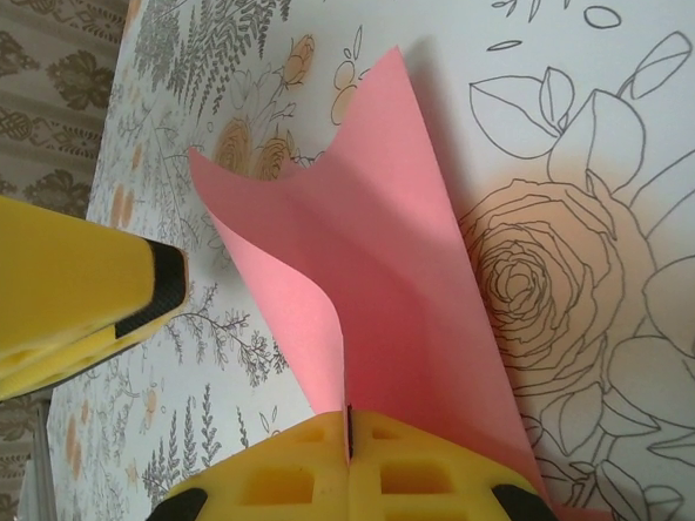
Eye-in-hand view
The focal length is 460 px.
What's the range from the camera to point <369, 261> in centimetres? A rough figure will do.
11
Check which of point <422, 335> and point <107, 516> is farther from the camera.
point <107, 516>
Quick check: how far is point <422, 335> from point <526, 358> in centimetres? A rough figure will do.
2
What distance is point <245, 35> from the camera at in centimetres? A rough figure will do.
20
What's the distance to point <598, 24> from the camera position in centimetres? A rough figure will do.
8
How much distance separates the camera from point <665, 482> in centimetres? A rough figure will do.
6
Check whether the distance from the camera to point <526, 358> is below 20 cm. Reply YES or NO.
YES.
